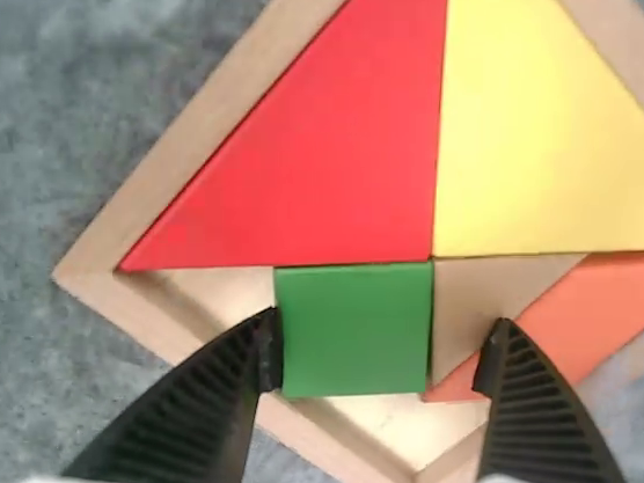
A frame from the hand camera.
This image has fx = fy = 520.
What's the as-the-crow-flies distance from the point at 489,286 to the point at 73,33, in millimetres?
104 millimetres
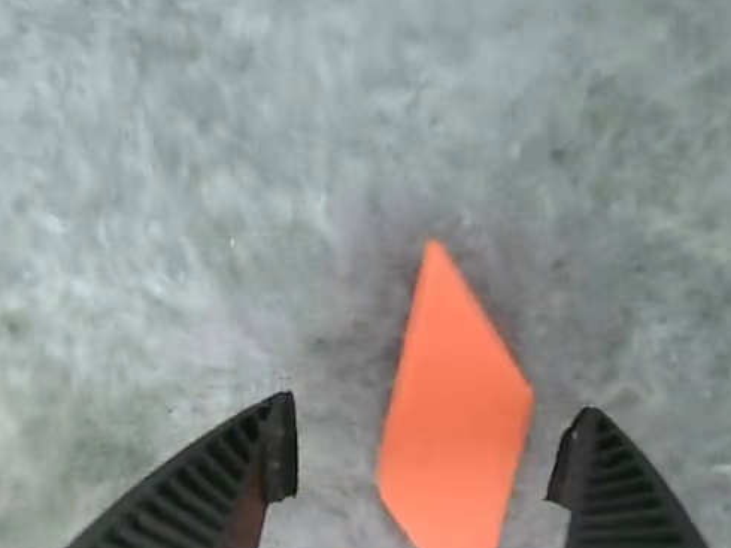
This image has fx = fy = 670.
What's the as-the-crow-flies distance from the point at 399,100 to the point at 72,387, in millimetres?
86 millimetres
